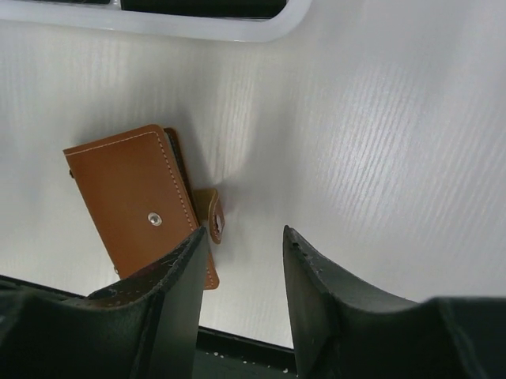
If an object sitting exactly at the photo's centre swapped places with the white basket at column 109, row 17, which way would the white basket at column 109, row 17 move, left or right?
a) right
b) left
a
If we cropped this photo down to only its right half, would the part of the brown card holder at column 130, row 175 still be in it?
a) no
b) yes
a
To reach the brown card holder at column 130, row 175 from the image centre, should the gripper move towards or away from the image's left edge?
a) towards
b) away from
a
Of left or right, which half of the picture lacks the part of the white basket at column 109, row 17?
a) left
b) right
b
